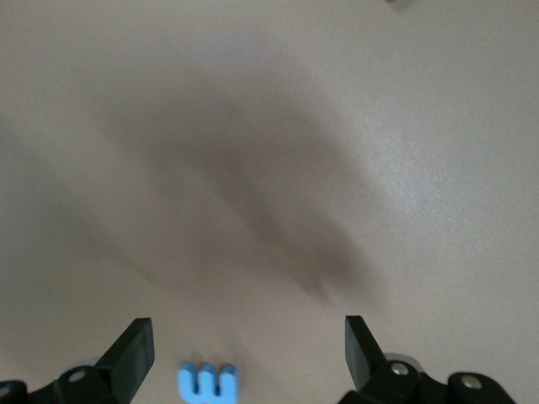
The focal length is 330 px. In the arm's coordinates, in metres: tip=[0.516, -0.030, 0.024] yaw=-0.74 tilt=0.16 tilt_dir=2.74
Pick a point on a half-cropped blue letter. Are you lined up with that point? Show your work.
Half-cropped blue letter: at (206, 380)
Where the gripper would land: (259, 297)
Gap right in the picture ≈ -0.033 m
Gap up in the picture ≈ -0.053 m
Picture right, in the arm's axes = (cos(yaw), sin(yaw)) = (cos(-0.74), sin(-0.74)) = (0.738, -0.674)
Picture up, in the arm's axes = (-sin(yaw), cos(yaw)) = (0.674, 0.738)
Move = gap right × picture right + gap up × picture up = -0.033 × (0.738, -0.674) + (-0.053) × (0.674, 0.738) = (-0.060, -0.017) m
New position = tip + move = (0.516, -0.030) + (-0.060, -0.017) = (0.456, -0.047) m
Distance to move = √((-0.060)² + (-0.017)²) = 0.062 m
Lined up (within 0.02 m)? 0.062 ≥ 0.02, so no
